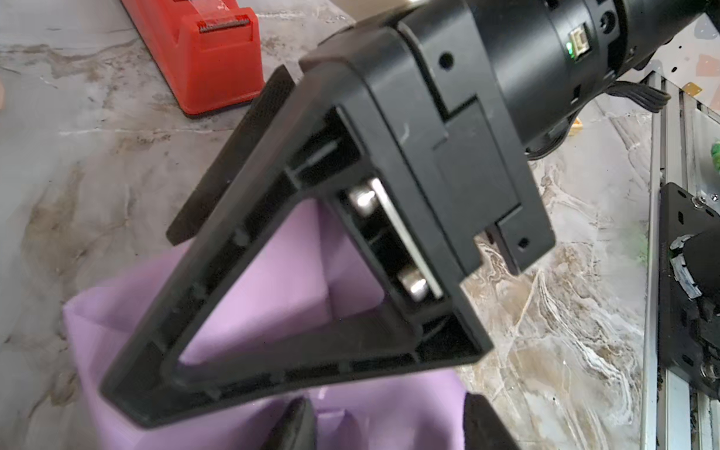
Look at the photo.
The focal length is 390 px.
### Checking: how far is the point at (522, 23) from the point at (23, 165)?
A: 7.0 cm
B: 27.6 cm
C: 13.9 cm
B

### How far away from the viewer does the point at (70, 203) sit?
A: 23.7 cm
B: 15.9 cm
A

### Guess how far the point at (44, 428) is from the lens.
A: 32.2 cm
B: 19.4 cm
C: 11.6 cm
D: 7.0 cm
B

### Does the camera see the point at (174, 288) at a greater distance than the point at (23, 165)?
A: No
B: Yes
A

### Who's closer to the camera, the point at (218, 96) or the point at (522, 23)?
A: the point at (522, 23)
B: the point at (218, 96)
A

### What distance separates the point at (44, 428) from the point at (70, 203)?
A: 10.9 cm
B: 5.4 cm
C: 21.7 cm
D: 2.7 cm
A

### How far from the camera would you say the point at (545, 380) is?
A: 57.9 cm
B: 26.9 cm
B

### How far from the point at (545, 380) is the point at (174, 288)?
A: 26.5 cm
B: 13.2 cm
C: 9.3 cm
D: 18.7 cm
A

